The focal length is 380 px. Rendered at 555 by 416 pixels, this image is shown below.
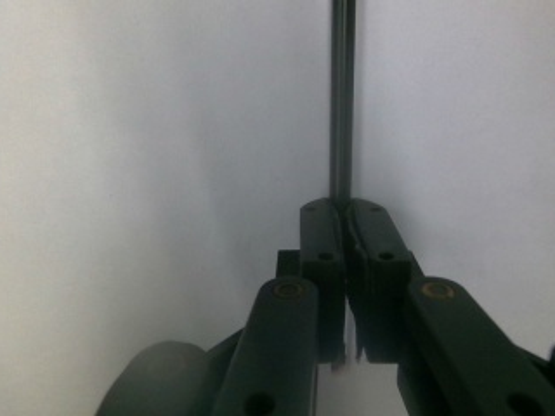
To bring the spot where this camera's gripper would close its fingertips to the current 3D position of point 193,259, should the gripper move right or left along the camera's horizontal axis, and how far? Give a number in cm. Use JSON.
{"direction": "left", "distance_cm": 4.2}

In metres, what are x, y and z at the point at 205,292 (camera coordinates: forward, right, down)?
(0.117, -0.022, 0.026)

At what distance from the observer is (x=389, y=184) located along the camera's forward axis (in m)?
0.102

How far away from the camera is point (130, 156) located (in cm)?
11.0

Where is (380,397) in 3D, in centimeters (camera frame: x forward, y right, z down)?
(11.8, 3.3, 6.1)

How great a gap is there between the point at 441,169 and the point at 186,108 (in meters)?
0.071

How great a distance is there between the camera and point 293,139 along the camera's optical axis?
10.2 cm

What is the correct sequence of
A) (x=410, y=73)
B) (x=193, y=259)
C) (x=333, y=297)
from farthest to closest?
(x=193, y=259)
(x=410, y=73)
(x=333, y=297)

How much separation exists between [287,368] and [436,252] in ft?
0.232

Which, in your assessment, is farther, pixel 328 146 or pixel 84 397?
pixel 84 397

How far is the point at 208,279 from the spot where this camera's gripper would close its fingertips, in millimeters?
41

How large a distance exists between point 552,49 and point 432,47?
30mm

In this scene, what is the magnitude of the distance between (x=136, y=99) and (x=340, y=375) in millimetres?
99

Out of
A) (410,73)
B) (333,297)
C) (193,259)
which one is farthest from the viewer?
(193,259)

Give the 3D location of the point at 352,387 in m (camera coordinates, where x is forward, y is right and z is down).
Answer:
(0.114, 0.023, 0.055)

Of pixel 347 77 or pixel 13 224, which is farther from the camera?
pixel 13 224

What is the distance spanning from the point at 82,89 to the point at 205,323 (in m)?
0.076

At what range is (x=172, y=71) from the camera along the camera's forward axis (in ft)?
0.334

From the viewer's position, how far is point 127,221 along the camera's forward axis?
0.115 meters

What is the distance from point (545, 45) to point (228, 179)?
0.089 metres

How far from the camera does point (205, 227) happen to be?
0.112 m

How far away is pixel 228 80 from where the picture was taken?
10.1cm

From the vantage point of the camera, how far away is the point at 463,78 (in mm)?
93

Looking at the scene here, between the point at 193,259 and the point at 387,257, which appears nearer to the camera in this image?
the point at 387,257

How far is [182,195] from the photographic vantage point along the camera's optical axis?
110 mm

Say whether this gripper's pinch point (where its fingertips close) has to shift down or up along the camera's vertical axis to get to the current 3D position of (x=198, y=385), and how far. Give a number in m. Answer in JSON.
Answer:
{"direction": "down", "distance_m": 0.019}

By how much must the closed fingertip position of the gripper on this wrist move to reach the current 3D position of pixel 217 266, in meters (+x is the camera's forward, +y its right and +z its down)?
(0.003, -0.035, 0.011)
